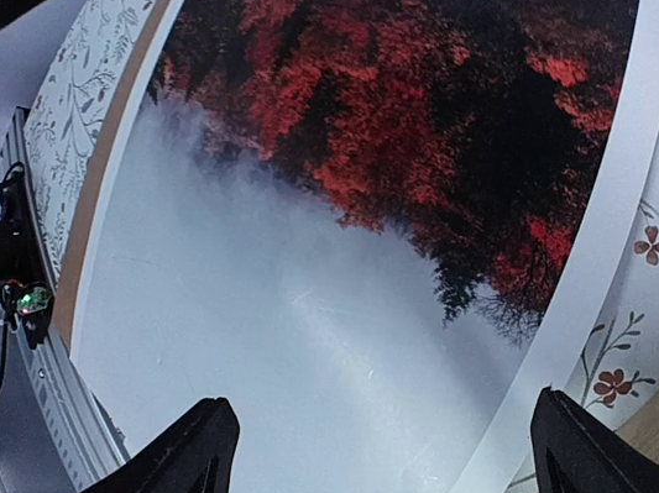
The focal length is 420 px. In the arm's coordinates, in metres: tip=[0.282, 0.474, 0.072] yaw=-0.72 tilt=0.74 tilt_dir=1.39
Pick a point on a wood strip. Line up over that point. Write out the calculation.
Wood strip: at (97, 164)
Where the gripper would land: (448, 373)
Gap right in the image ~ -0.254 m
Gap up in the image ~ 0.119 m
Image right, in the arm's axes = (cos(yaw), sin(yaw)) = (cos(-0.72), sin(-0.72)) = (0.752, -0.659)
Image up, in the arm's axes = (-sin(yaw), cos(yaw)) = (0.659, 0.752)
Move = gap right * image right + gap up * image up = -0.254 * (0.752, -0.659) + 0.119 * (0.659, 0.752) = (-0.113, 0.257) m
New position = tip + move = (0.282, 0.474) + (-0.113, 0.257) = (0.169, 0.731) m
Distance to move = sqrt((-0.113)**2 + 0.257**2) = 0.281 m
Already lined up (within 0.02 m)? 0.281 >= 0.02, so no
